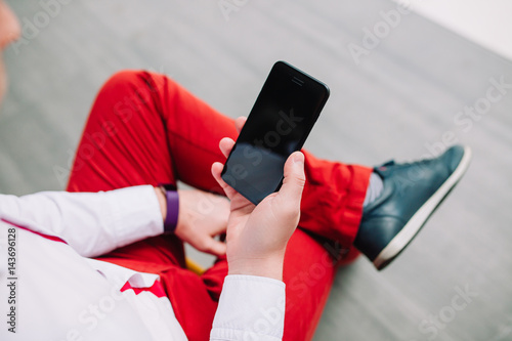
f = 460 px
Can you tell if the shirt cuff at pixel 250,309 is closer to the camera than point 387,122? Yep
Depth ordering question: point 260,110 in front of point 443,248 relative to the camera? Yep
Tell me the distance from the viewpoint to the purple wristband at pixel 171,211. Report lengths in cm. Roughly 60.7 cm
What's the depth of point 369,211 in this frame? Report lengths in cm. Roughly 63.5 cm
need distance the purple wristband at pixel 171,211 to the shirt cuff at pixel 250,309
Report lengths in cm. Roughly 20.3 cm
